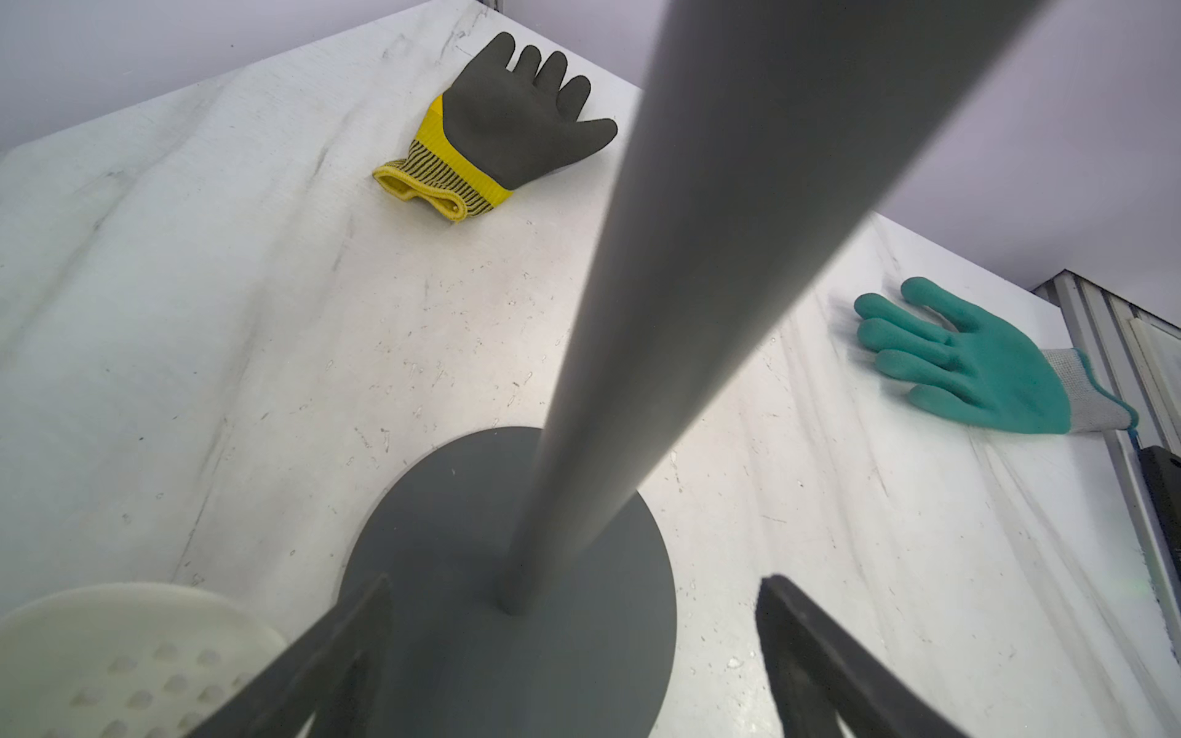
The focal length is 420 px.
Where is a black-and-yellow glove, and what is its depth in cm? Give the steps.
Location: (502, 129)
Endpoints: (444, 91), (532, 179)
Size in the image = sqrt((532 - 444)^2 + (179 - 91)^2) = 124 px
Actual size: about 8.9 cm
Distance = focal length * actual size / size in the image = 420 * 8.9 / 124 = 30.1 cm
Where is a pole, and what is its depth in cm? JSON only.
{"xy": [797, 98], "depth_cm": 3.2}
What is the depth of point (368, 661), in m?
0.084
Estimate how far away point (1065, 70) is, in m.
0.353
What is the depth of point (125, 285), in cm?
21.1
